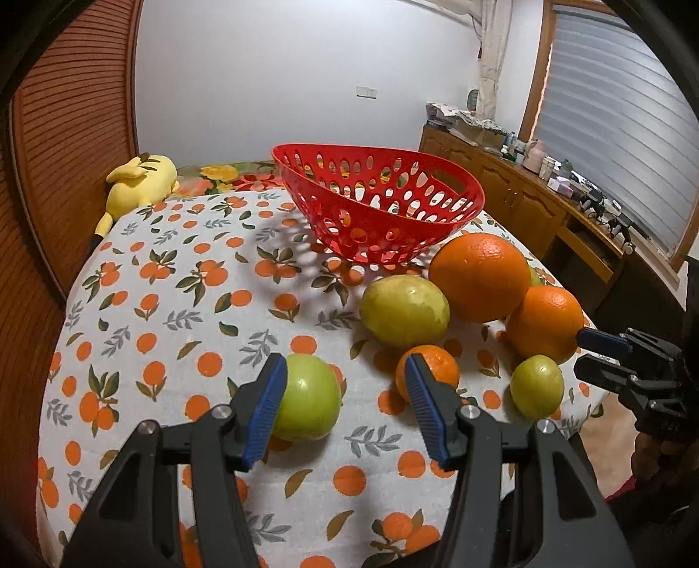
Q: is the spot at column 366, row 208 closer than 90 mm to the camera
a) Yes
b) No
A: b
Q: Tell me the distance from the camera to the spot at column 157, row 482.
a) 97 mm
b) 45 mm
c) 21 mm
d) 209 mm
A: b
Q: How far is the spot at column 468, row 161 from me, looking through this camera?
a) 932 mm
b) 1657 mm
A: b
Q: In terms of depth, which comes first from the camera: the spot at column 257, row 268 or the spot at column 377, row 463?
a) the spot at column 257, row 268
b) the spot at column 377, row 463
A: b
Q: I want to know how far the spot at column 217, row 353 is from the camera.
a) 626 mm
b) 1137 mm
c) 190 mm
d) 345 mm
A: c
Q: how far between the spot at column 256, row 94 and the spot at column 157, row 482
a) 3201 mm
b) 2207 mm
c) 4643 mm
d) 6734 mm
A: b
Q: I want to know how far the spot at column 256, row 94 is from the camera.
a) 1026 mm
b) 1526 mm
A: b
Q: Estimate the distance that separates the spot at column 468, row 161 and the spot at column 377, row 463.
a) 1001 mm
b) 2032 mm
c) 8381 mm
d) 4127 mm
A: b
